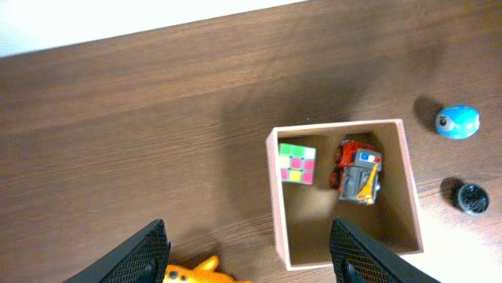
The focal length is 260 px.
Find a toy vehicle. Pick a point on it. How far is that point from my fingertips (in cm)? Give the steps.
Where the fingertips would meet: at (249, 232), depth ≈ 9.5 cm
Toy vehicle: at (358, 157), depth ≈ 38.5 cm
Ahead = object depth - fingertip depth = 38.5 - 9.5 = 29.0 cm
Right of the fingertips ≈ 16.1 cm
Down from the fingertips ≈ -1.0 cm
Total distance = √(ahead² + right² + down²) = √(29.0² + 16.1² + (-1.0)²) = 33.2 cm
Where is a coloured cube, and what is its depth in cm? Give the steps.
Position in the image: (296, 156)
Edges: (294, 182), (298, 146)
Size in pixels = √((298 - 294)² + (182 - 146)²) = 36 px
Physical size ≈ 5.5 cm
Depth = focal length · physical size / size in pixels = 260 · 5.5 / 36 = 39.7 cm
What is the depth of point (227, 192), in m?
0.435
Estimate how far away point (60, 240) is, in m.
0.409
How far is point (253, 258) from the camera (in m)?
0.418
